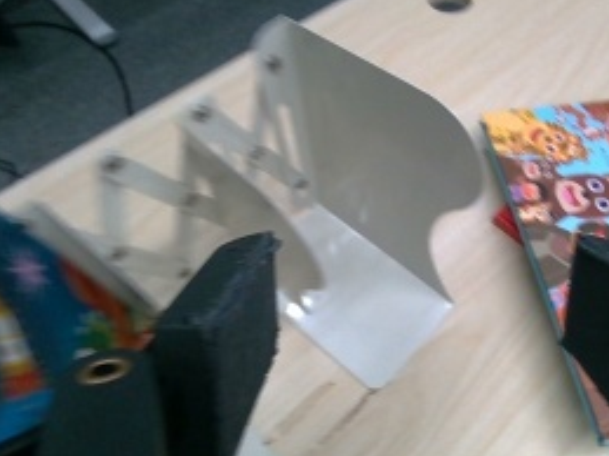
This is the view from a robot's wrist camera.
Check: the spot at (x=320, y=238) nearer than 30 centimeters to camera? No.
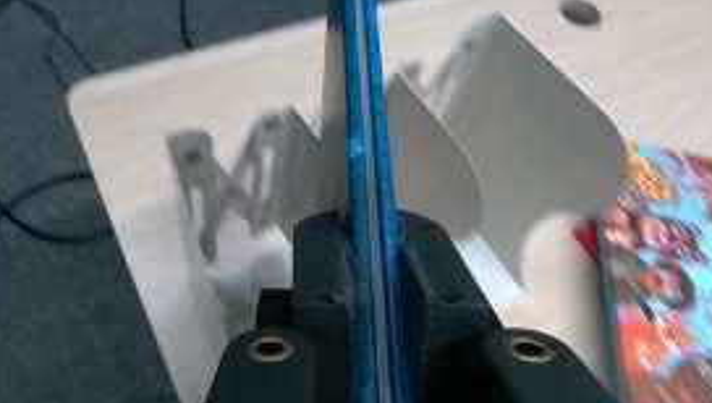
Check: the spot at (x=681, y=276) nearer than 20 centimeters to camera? No.
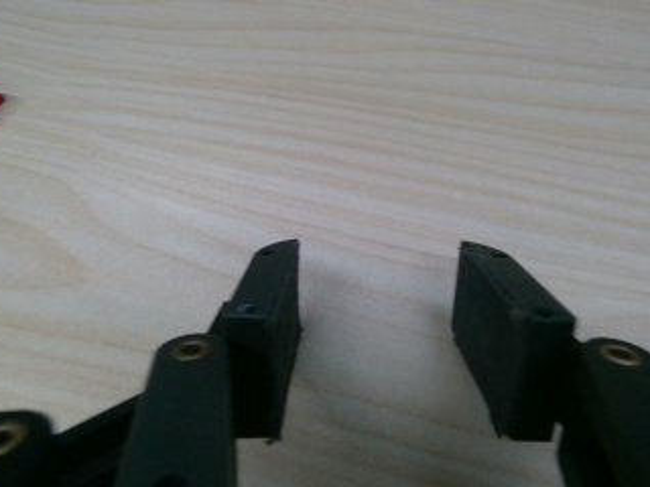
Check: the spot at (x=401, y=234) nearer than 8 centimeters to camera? No.
